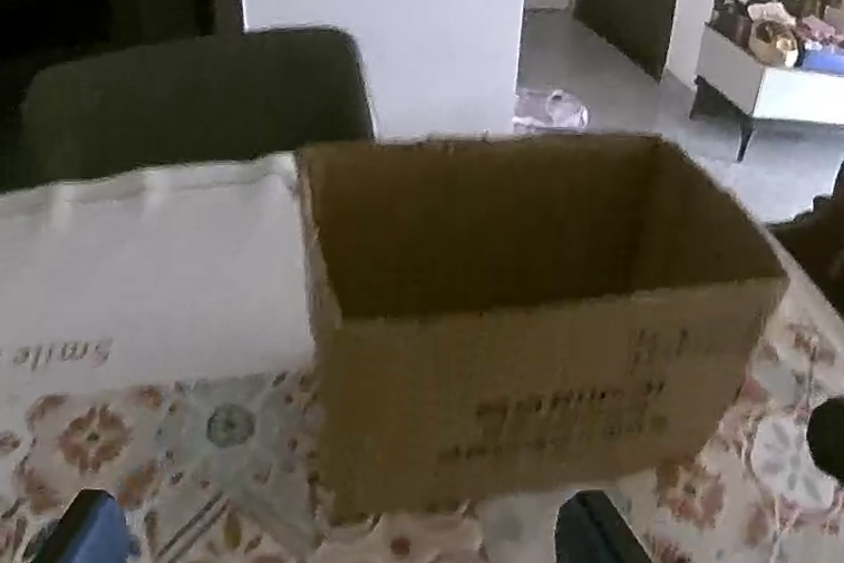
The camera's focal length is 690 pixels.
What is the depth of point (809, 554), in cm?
32.6
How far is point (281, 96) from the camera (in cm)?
67.3
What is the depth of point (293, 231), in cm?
57.6
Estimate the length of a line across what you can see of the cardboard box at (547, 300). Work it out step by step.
True span: about 20.1 cm
Edges: (538, 137), (559, 485)
Span in pixels = sqrt((559 - 538)^2 + (485 - 137)^2) = 349 px
